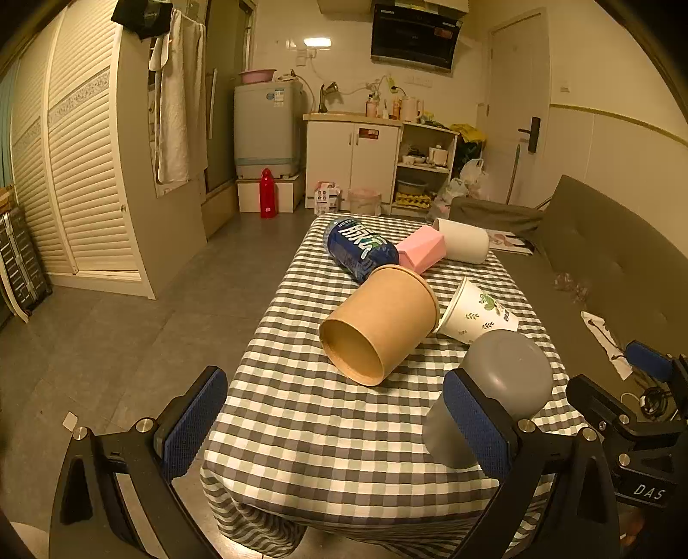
In three-dimensional space, how far apart are the spot at (x=212, y=317) and the spot at (x=181, y=200)?
=> Approximately 714 mm
Please tell me the depth of the spot at (x=346, y=200) as seen from the camera.
=> Approximately 2066 mm
Which has the larger depth value, the spot at (x=333, y=495) or the spot at (x=528, y=127)?
=> The spot at (x=528, y=127)
Figure out whether the spot at (x=181, y=200) or the spot at (x=421, y=262) is nearer the camera.
=> The spot at (x=421, y=262)
